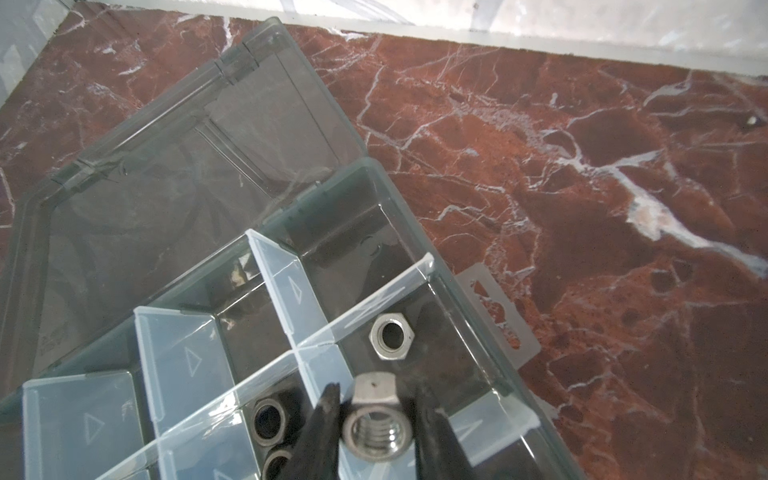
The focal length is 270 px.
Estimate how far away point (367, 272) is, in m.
0.178
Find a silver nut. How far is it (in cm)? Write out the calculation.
Pixel: (390, 335)
Edges: (373, 346), (410, 327)
Span in pixels = √((410 − 373)² + (346 − 327)²) = 42 px
Actual span ≈ 2.3 cm
Distance from the camera = focal length × actual span / span in pixels = 270 × 2.3 / 42 = 14.8 cm
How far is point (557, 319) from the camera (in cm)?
15.2
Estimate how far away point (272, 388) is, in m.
0.172
